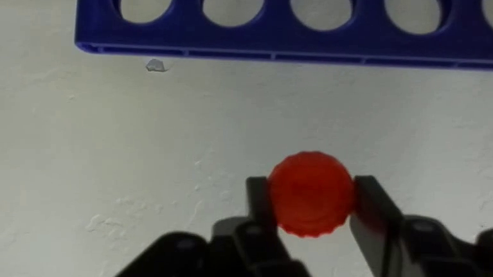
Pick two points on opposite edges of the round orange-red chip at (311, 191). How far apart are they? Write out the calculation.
Real span ~ 2.8 cm
Endpoints: (301, 152), (323, 233)
Apparent span = sqrt((323 - 301)**2 + (233 - 152)**2) = 84 px
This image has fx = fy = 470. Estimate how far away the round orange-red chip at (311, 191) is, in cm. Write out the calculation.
Depth = focal length * real span / apparent span = 470 * 2.8 / 84 = 15.7 cm
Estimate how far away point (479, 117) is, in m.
0.341
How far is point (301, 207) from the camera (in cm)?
15.4
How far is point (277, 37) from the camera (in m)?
0.178
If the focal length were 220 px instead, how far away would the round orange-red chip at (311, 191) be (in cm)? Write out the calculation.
Depth = focal length * real span / apparent span = 220 * 2.8 / 84 = 7.3 cm
